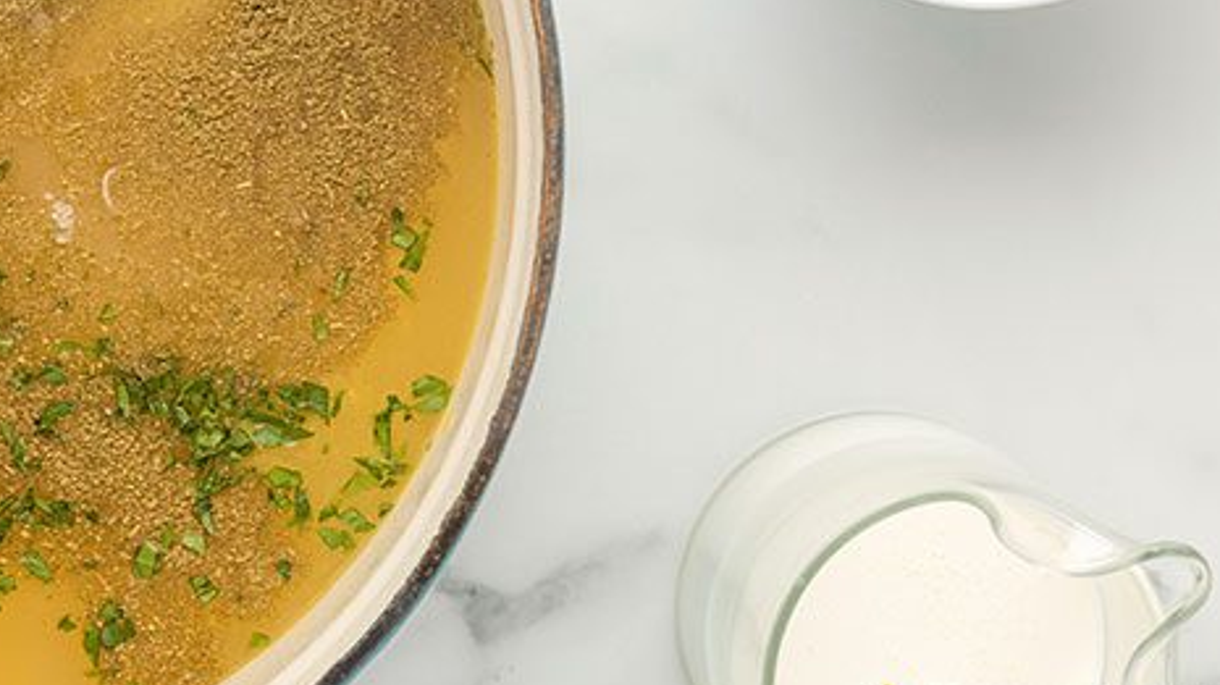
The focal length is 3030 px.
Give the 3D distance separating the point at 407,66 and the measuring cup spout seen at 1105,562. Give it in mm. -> 171
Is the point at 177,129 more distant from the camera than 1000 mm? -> No.
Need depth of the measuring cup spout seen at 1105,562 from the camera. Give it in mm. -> 597
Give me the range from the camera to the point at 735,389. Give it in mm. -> 653
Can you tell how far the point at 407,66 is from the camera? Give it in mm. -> 631
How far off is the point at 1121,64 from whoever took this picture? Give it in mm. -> 662
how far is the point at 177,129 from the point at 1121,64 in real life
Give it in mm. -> 209
